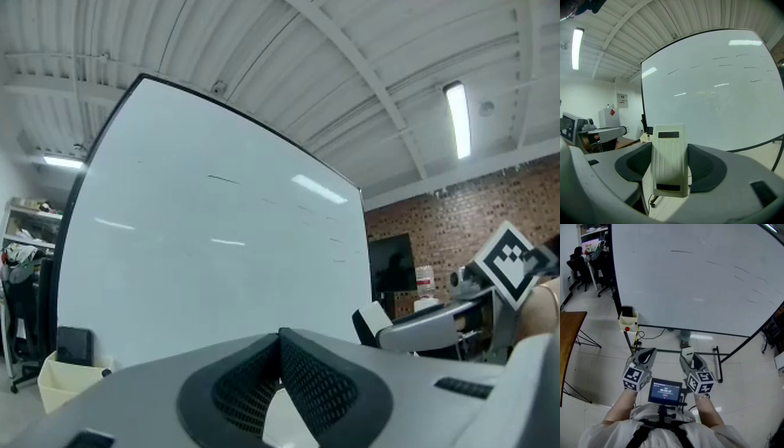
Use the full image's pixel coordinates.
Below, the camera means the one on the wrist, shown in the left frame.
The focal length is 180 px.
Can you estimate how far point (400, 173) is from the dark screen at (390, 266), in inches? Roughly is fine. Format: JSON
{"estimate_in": 62}
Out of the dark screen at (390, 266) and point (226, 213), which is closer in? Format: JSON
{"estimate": "point (226, 213)"}
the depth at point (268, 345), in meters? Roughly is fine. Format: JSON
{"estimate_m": 0.08}
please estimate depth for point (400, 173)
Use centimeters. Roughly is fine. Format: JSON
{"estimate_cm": 253}
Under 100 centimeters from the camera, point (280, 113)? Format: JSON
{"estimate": false}
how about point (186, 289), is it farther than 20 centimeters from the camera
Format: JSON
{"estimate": true}
